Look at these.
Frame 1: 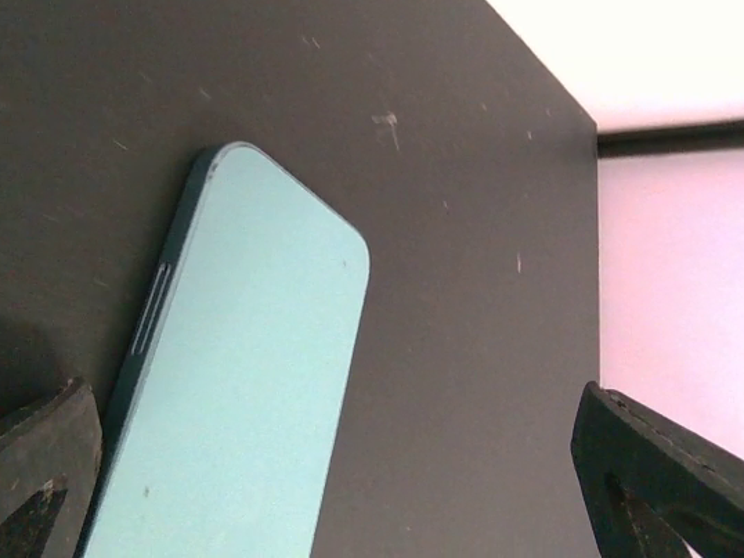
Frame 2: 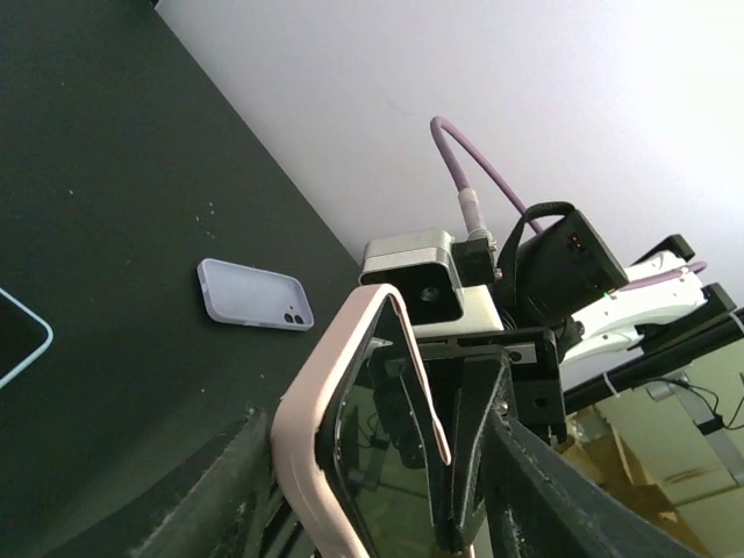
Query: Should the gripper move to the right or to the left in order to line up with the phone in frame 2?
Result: left
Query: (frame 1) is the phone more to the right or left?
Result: left
